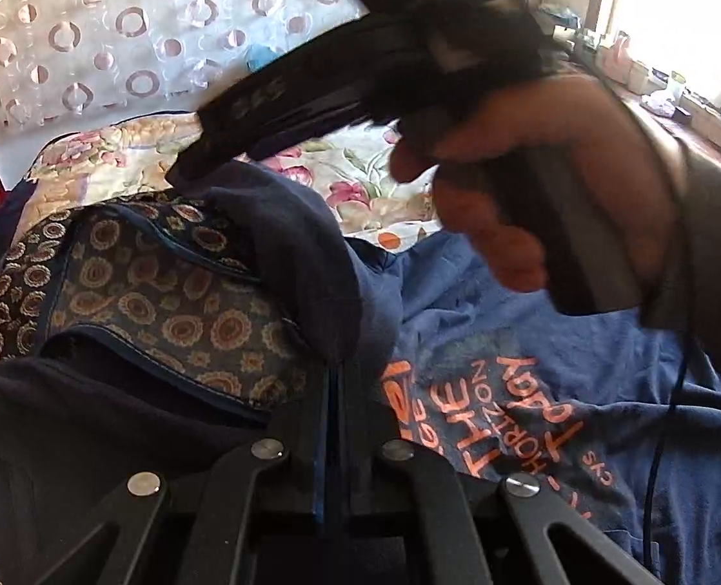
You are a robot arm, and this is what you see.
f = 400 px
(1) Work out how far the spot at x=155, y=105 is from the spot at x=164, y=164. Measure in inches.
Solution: 38.8 in
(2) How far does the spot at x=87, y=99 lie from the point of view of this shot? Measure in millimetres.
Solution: 1362 mm
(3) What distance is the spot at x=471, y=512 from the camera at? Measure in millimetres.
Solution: 64 mm
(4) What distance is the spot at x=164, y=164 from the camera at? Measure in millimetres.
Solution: 892 mm
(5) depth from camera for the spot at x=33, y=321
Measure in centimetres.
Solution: 12.9 cm
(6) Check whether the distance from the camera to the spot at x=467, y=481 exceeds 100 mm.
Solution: no
